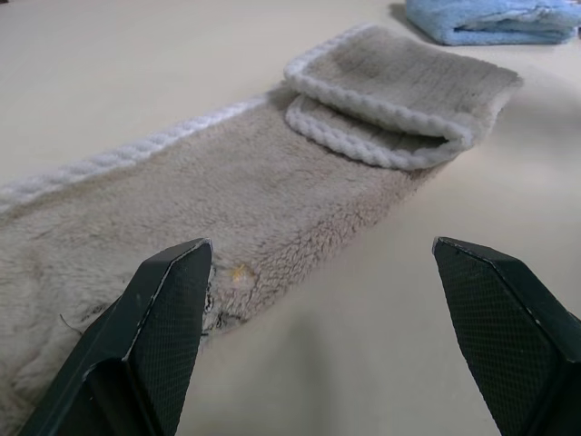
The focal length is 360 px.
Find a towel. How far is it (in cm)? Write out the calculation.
Pixel: (392, 102)
Edge pixels: (287, 66), (488, 133)
Span in pixels = √((488 − 287)² + (133 − 66)²) = 212 px
Actual span ≈ 12.0 cm
Depth = focal length × actual span ÷ span in pixels = 360 × 12.0 ÷ 212 = 20.4 cm
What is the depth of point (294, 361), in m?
0.120
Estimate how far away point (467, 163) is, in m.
0.207
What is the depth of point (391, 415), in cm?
11.0
